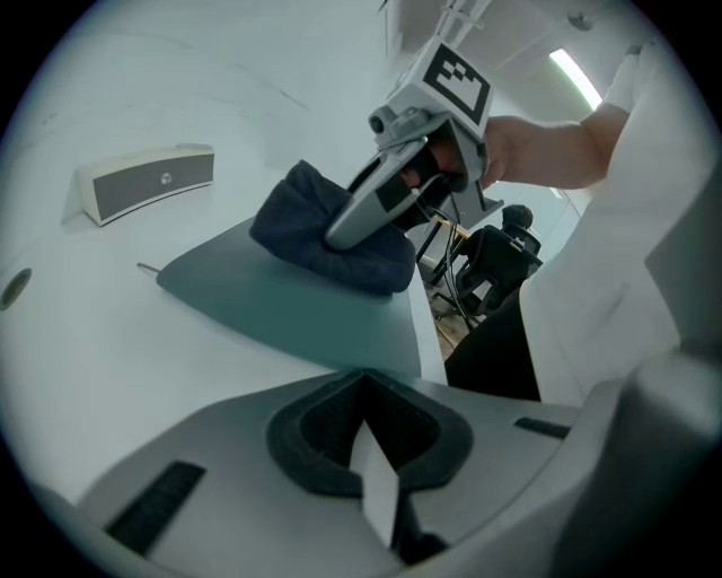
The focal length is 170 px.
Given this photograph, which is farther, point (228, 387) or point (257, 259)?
point (257, 259)

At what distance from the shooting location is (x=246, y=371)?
84mm

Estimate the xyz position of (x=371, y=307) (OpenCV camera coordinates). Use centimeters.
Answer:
(0.9, 1.9, 15.5)

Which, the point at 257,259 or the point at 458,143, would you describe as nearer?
the point at 458,143

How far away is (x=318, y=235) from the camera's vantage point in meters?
0.129

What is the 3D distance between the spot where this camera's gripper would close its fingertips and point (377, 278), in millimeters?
71

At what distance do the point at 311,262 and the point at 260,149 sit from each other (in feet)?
2.178

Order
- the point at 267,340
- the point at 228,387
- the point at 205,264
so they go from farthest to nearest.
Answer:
the point at 205,264 > the point at 267,340 > the point at 228,387

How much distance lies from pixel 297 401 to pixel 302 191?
136mm

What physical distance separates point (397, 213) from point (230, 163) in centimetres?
59.9

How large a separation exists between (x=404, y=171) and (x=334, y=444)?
17.5 cm

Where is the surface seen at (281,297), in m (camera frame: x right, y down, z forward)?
(-0.066, 0.009, 0.133)

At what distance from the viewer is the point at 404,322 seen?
155mm

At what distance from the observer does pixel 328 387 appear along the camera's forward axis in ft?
0.269

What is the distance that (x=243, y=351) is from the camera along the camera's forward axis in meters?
0.092

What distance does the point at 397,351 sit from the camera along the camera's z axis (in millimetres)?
136

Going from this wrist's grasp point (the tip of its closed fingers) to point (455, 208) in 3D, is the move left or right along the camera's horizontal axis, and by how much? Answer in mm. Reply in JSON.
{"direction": "right", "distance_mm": 79}

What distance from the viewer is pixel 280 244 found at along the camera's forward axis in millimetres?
122

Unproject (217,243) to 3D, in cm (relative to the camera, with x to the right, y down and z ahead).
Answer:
(-14.9, -4.5, 14.1)

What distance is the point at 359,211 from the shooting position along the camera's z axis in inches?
4.53

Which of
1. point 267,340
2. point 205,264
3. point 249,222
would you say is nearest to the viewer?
point 267,340

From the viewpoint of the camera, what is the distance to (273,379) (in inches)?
3.45

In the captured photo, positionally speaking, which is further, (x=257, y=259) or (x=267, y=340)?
(x=257, y=259)

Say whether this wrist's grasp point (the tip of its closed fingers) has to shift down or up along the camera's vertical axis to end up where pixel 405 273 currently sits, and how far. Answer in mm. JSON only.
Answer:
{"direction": "up", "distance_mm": 66}

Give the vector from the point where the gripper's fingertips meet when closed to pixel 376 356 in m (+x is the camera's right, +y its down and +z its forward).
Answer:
(0.003, 0.001, 0.018)

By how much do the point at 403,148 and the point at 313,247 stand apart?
10.2 centimetres

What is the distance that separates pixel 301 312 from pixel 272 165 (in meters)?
0.765
